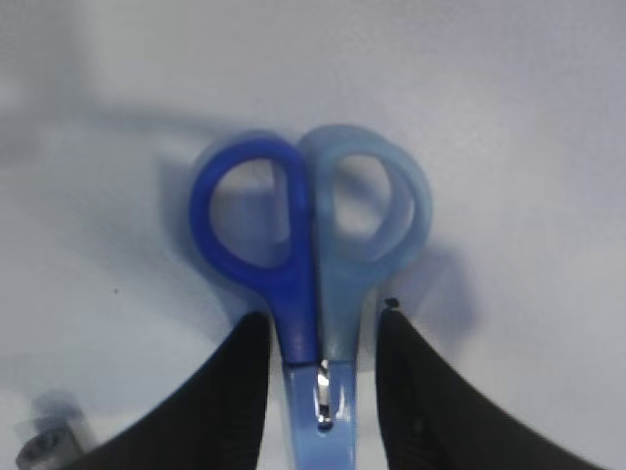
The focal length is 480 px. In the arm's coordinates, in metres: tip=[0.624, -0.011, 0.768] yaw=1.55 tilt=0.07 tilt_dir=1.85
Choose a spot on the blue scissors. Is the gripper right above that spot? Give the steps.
Blue scissors: pixel (314, 293)
Spot straight below the gripper: (322, 346)
Error right in the picture ≈ -0.002 m
Error up in the picture ≈ 0.016 m
Picture right, in the arm's axes = (cos(yaw), sin(yaw)) = (cos(1.55), sin(1.55)) = (0.021, 1.000)
Picture up, in the arm's axes = (-sin(yaw), cos(yaw)) = (-1.000, 0.021)
Move = error right × picture right + error up × picture up = -0.002 × (0.021, 1.000) + 0.016 × (-1.000, 0.021) = (-0.016, -0.002) m
Target = tip + move = (0.624, -0.011) + (-0.016, -0.002) = (0.608, -0.013) m
Distance to move = √((-0.016)² + (-0.002)²) = 0.016 m
Lined up (within 0.02 m)? 0.016 < 0.02, so yes
